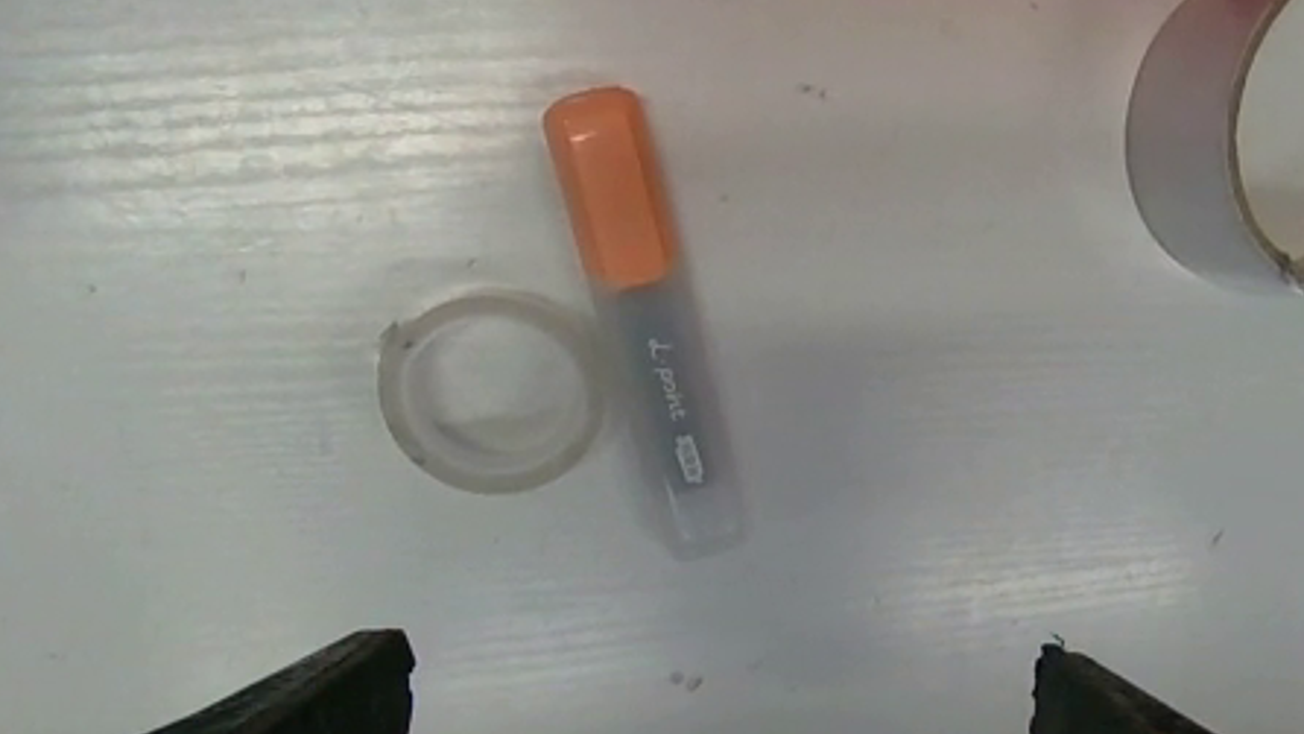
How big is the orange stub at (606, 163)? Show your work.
True span ≈ 4.6 cm
Edge pixels: (586, 90), (640, 285)
Span in pixels = √((640 - 586)² + (285 - 90)²) = 202 px
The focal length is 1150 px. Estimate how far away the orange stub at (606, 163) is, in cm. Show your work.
Depth = focal length × true span / span in pixels = 1150 × 4.6 / 202 = 26.2 cm
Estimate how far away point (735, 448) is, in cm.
30.9
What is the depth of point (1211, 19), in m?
0.278
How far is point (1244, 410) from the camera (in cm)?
33.5
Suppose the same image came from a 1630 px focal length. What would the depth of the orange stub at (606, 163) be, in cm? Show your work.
Depth = focal length × true span / span in pixels = 1630 × 4.6 / 202 = 37.1 cm
